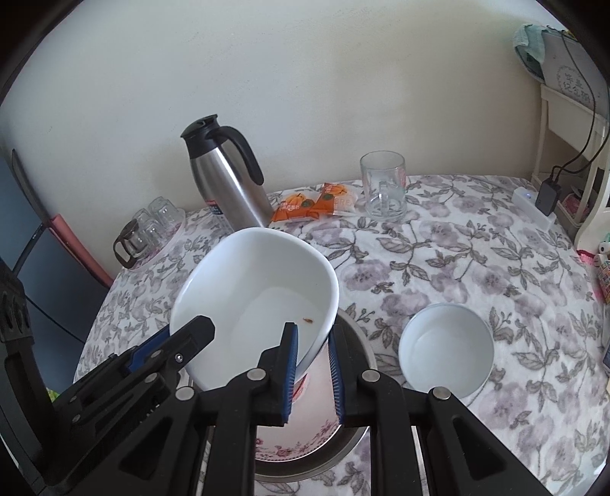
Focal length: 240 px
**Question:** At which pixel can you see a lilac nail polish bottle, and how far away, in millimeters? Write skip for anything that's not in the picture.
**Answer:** skip

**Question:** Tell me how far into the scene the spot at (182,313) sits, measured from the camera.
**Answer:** 148mm

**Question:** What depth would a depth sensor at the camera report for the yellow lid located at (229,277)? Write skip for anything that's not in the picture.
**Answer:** skip

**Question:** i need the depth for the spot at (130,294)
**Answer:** 523mm

